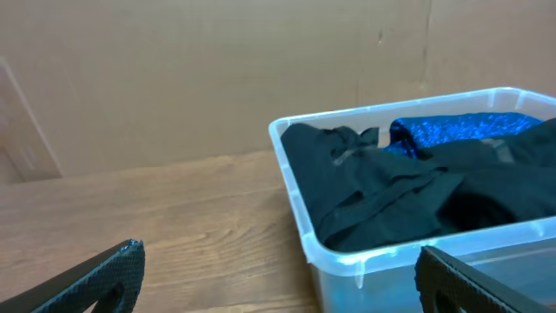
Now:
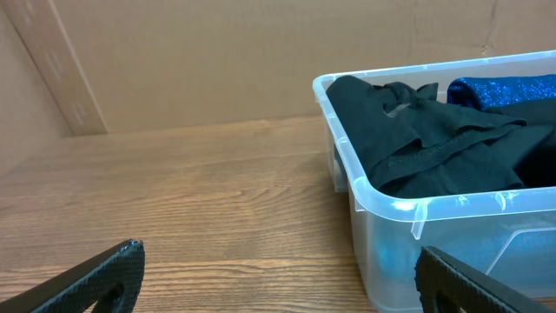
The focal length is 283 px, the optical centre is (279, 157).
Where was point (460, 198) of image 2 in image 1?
[390, 251]
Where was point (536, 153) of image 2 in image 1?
[453, 198]
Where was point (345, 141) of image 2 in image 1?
[296, 194]
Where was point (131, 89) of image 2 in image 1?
[88, 132]
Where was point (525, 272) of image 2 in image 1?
hidden
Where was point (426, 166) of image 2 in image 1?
[366, 216]
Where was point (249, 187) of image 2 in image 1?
[213, 229]
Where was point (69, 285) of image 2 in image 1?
on the gripper
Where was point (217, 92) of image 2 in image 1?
[178, 131]
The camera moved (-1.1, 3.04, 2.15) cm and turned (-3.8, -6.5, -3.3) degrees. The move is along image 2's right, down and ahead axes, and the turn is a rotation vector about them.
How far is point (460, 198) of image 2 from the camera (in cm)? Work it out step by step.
Same point in image 1: (390, 251)
Lens distortion: small
With the camera's turn undone = (390, 251) rotated by (3.8, 6.5, 3.3) degrees = (421, 242)
Parallax in y = 242 − 198 = 44 px
Pixels from centre = 242 − 157 = 85 px
Depth = (focal length × move down − pixels from centre × move ahead) ÷ parallax = (283 × 3.04 − 85 × 2.15) ÷ 44 = (860.32 − 182.75) ÷ 44 = 677.57 ÷ 44 = 15.4 cm
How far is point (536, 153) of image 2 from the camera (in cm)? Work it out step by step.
Same point in image 1: (453, 198)
Lens distortion: small
With the camera's turn undone = (453, 198) rotated by (3.8, 6.5, 3.3) degrees = (496, 193)
Parallax in x = 496 − 536 = -40 px
Pixels from centre = 496 − 279 = 217 px
Depth = (focal length × move right − pixels from centre × move ahead) ÷ parallax = (283 × (-1.1) − 217 × 2.15) ÷ (-40) = (-311.3 − 466.55) ÷ (-40) = -777.85 ÷ (-40) = 19.4 cm
